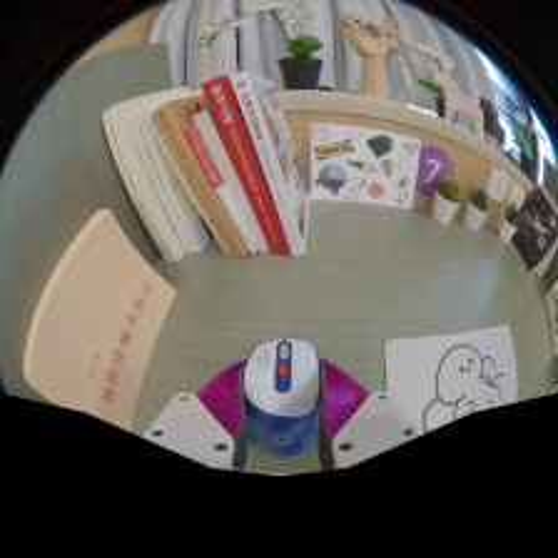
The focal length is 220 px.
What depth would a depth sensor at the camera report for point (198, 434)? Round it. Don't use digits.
seven centimetres

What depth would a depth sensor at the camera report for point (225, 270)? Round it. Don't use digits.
thirty centimetres

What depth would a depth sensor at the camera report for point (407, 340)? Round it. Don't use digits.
twenty-one centimetres

